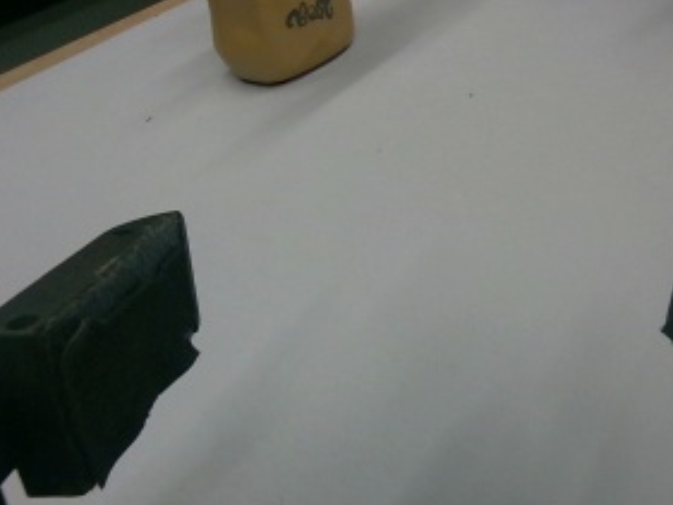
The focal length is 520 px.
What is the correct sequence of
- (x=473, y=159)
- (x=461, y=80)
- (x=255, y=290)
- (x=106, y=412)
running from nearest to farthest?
(x=106, y=412)
(x=255, y=290)
(x=473, y=159)
(x=461, y=80)

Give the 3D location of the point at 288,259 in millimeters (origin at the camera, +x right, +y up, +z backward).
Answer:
(-18, -3, -202)

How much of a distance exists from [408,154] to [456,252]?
67 mm

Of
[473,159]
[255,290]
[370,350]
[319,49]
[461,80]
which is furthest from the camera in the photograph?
[319,49]

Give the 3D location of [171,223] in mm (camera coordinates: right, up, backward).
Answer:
(-29, 5, -95)

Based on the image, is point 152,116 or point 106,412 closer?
point 106,412

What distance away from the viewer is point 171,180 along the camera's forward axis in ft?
0.850

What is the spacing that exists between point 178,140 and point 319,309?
15.2cm

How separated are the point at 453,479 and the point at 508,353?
0.042 metres

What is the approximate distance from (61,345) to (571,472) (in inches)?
4.60

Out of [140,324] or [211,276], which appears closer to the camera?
[140,324]

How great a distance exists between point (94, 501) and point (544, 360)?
13.3 cm

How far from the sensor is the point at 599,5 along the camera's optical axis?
0.994 ft

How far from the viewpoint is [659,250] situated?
16.6 centimetres

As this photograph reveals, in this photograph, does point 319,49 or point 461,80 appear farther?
point 319,49

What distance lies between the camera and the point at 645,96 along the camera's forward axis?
229mm

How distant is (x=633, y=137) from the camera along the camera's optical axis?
21.0 cm

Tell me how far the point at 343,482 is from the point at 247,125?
7.85 inches

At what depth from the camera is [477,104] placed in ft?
0.829

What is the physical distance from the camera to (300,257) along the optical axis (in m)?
0.201

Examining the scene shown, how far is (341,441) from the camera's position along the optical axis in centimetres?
14.5

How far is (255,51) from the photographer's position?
0.957ft

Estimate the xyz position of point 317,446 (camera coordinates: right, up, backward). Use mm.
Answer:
(-5, -54, -146)
